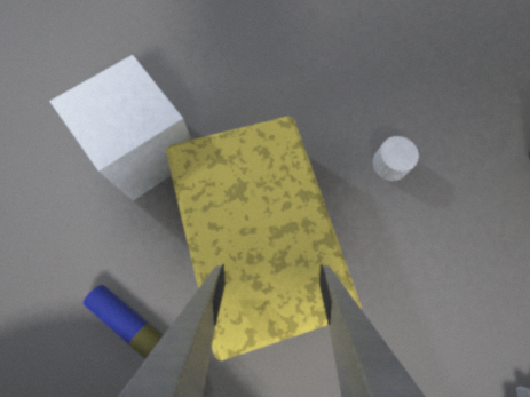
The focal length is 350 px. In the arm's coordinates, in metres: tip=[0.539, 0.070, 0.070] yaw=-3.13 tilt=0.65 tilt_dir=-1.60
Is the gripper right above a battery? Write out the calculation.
Battery: at (123, 320)
Where the gripper would land if it went straight down: (271, 276)
Offset right in the image ~ -0.058 m
Offset up in the image ~ -0.016 m
Image right, in the arm's axes = (cos(yaw), sin(yaw)) = (cos(-3.13), sin(-3.13)) = (-1.000, -0.012)
Image up, in the arm's axes = (-sin(yaw), cos(yaw)) = (0.012, -1.000)
Move = offset right * image right + offset up * image up = -0.058 * (-1.000, -0.012) + (-0.016) * (0.012, -1.000) = (0.058, 0.017) m
New position = tip + move = (0.539, 0.070) + (0.058, 0.017) = (0.597, 0.087) m
Distance to move = sqrt(0.058**2 + 0.017**2) = 0.060 m
Lined up (within 0.02 m)? 0.060 >= 0.02, so no
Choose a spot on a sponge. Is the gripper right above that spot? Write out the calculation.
Sponge: at (258, 231)
Where the gripper would land if it went straight down: (271, 276)
Offset right in the image ~ -0.005 m
Offset up in the image ~ 0.017 m
Image right, in the arm's axes = (cos(yaw), sin(yaw)) = (cos(-3.13), sin(-3.13)) = (-1.000, -0.012)
Image up, in the arm's axes = (-sin(yaw), cos(yaw)) = (0.012, -1.000)
Move = offset right * image right + offset up * image up = -0.005 * (-1.000, -0.012) + 0.017 * (0.012, -1.000) = (0.005, -0.017) m
New position = tip + move = (0.539, 0.070) + (0.005, -0.017) = (0.544, 0.053) m
Distance to move = sqrt(0.005**2 + (-0.017)**2) = 0.018 m
Lined up (within 0.02 m)? 0.018 < 0.02, so yes
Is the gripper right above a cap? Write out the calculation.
Cap: at (395, 158)
Where the gripper would land if it went straight down: (271, 276)
Offset right in the image ~ 0.059 m
Offset up in the image ~ 0.055 m
Image right, in the arm's axes = (cos(yaw), sin(yaw)) = (cos(-3.13), sin(-3.13)) = (-1.000, -0.012)
Image up, in the arm's axes = (-sin(yaw), cos(yaw)) = (0.012, -1.000)
Move = offset right * image right + offset up * image up = 0.059 * (-1.000, -0.012) + 0.055 * (0.012, -1.000) = (-0.058, -0.056) m
New position = tip + move = (0.539, 0.070) + (-0.058, -0.056) = (0.481, 0.014) m
Distance to move = sqrt((-0.058)**2 + (-0.056)**2) = 0.081 m
Lined up (within 0.02 m)? 0.081 >= 0.02, so no
